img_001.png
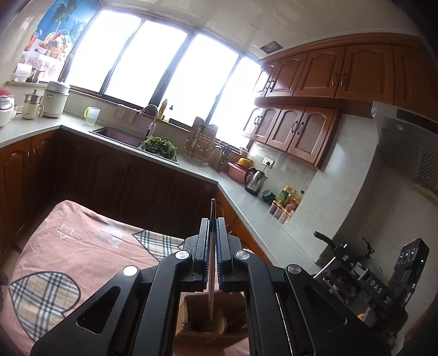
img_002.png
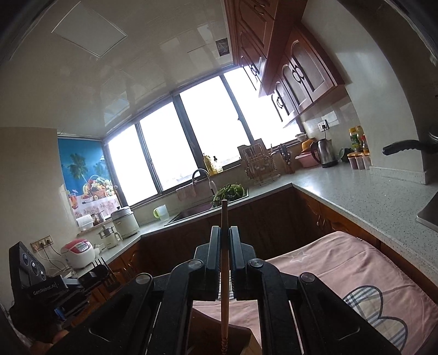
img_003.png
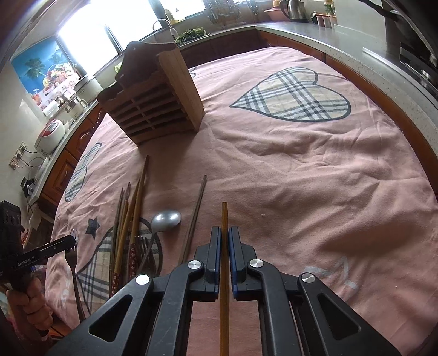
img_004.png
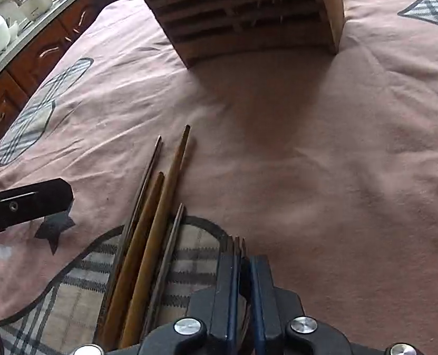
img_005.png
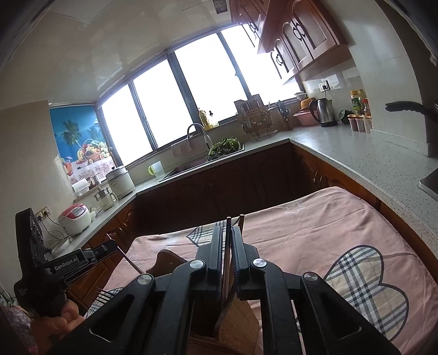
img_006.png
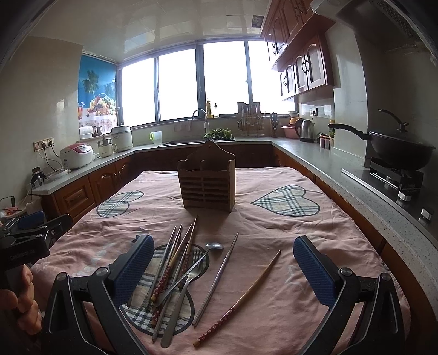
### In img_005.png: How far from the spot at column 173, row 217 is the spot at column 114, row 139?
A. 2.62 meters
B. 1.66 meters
B

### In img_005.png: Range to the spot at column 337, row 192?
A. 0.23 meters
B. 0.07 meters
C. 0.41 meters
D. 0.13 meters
C

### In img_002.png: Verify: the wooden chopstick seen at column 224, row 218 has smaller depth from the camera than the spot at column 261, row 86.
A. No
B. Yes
B

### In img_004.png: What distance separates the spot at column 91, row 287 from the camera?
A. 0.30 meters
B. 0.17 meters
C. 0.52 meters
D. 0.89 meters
B

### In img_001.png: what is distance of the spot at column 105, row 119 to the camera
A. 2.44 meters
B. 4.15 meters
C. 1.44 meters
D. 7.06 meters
C

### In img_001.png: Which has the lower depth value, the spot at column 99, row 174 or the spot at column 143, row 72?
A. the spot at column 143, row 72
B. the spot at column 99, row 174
B

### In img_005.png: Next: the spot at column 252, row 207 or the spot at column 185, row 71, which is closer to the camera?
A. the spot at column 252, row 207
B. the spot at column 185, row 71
A

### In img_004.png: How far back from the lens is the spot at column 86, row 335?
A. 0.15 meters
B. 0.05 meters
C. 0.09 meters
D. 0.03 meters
A

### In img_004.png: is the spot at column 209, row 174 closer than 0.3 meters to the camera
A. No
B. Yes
B

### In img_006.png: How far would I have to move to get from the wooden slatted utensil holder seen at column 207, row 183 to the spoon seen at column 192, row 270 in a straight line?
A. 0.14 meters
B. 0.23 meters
B

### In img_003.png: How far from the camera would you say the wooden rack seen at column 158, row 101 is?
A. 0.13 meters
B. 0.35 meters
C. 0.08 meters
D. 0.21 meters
D

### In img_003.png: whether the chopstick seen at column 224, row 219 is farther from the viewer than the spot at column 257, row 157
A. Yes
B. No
B

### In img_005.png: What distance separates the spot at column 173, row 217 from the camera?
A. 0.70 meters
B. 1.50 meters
B

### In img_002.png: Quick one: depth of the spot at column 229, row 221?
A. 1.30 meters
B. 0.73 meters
A

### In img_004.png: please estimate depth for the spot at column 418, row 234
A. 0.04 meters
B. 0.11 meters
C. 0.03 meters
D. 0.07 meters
B

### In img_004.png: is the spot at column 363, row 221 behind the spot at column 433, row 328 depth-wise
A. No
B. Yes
B

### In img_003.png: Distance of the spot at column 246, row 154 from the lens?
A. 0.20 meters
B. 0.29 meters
A

